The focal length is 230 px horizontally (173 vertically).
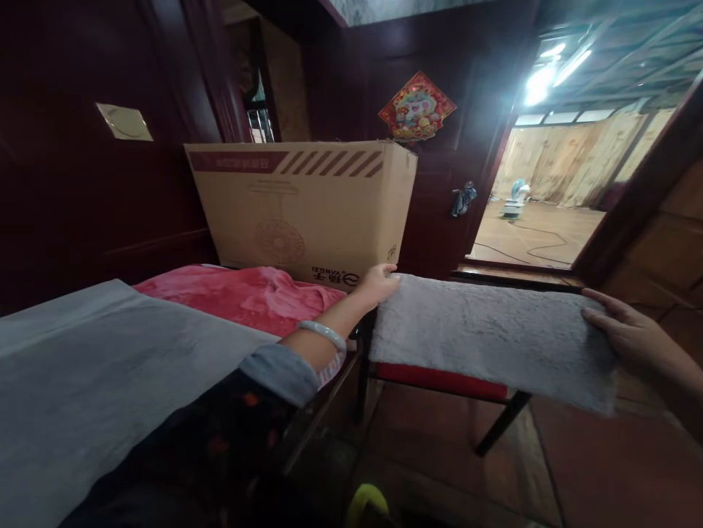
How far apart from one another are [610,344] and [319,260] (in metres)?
0.59

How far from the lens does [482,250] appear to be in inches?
98.62

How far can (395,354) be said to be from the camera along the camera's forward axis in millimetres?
371

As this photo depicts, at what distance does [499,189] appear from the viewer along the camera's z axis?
18.412 ft

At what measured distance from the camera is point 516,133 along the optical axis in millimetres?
4655

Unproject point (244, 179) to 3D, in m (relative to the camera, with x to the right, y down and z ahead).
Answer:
(-0.285, -0.294, 0.635)

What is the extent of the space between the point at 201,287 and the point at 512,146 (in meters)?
6.48

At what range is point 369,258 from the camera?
0.63m

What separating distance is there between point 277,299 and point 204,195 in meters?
0.48

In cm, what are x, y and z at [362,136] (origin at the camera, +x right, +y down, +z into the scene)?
(7.3, -108.7, 153.6)

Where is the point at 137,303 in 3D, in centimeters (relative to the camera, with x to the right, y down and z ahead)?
(-53.3, 12.9, 60.3)

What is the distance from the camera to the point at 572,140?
4.17 meters

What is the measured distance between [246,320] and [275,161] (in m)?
0.50

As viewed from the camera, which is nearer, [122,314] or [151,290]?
[122,314]

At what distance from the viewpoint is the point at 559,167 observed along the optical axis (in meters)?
4.96

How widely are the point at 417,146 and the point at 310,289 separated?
1440 mm

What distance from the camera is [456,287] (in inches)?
14.72

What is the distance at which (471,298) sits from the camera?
34.9 centimetres

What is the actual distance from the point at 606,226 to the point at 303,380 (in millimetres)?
2359
